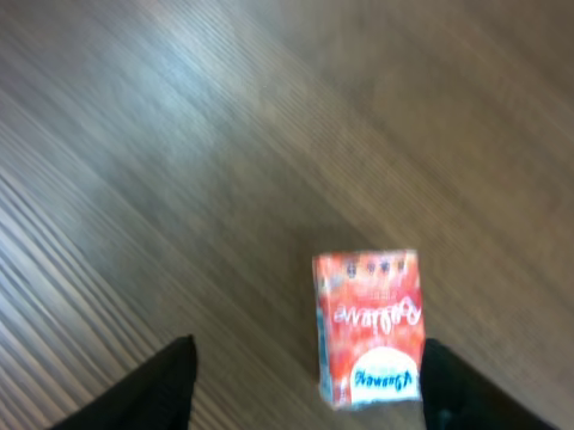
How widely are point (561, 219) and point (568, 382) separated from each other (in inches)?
3.78

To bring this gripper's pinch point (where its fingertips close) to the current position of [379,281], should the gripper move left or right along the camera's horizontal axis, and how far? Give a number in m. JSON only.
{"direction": "right", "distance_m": 0.041}

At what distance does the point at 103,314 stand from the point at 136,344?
25mm

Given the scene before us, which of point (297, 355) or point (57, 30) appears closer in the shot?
point (297, 355)

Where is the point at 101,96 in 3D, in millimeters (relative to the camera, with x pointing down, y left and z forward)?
(-70, 108, 231)

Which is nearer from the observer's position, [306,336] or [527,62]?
[306,336]

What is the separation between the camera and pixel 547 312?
220 millimetres

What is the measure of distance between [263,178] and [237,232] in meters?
0.035

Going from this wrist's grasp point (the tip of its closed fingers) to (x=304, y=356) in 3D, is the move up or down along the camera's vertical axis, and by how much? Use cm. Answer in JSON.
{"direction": "down", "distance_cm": 4.4}

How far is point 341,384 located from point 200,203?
4.81 inches

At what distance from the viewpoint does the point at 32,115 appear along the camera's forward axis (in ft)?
0.752

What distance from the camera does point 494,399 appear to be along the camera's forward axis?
0.203 feet

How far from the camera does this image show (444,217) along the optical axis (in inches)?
8.87

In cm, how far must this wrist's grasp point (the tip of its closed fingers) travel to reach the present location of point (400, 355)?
10.6

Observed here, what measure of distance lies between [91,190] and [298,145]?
121mm

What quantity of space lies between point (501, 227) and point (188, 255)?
0.184 m

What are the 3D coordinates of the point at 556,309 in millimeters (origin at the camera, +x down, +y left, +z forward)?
(56, -160, 220)

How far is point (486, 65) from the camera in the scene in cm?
23.7

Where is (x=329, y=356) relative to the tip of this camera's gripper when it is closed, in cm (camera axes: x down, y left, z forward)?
(3.3, -1.6, 8.9)

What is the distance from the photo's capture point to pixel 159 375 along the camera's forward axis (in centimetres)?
7.4

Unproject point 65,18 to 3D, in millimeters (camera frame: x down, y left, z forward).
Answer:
(-118, 132, 237)

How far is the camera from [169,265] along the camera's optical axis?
22.0 centimetres

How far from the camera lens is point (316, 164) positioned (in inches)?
8.98

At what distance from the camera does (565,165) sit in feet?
0.756
